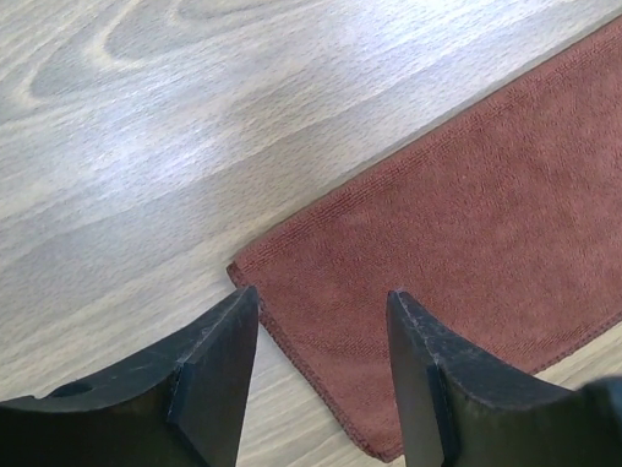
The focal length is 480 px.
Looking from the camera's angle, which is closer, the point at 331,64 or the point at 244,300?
the point at 244,300

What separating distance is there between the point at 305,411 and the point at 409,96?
6.67 inches

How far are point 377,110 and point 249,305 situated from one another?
12.7 cm

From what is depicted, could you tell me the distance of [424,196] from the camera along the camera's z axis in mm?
234

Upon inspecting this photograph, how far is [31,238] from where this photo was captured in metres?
0.22

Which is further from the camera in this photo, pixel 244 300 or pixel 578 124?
pixel 578 124

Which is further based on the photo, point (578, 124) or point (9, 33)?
point (578, 124)

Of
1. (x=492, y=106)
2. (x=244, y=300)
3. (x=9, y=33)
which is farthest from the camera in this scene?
(x=492, y=106)

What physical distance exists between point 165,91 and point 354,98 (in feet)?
0.27

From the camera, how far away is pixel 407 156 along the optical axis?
9.07 inches

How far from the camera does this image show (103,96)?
21.0 centimetres

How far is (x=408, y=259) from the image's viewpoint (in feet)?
0.79

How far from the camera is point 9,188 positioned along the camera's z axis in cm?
21.2

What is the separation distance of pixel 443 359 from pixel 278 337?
0.530 feet

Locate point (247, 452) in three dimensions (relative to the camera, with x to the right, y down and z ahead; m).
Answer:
(-0.034, 0.117, 0.254)

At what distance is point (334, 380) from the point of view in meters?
0.25

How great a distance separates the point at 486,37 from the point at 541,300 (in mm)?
140

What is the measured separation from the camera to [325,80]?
219 millimetres

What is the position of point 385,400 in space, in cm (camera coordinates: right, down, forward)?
(4.0, 9.1, 25.7)

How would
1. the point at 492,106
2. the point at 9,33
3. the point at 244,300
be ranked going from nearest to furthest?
the point at 244,300 < the point at 9,33 < the point at 492,106

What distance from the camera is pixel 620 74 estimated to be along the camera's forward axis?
0.766 ft

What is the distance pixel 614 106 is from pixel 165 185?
0.23m

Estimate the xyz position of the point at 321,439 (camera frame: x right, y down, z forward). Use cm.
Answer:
(0.6, 11.2, 25.8)
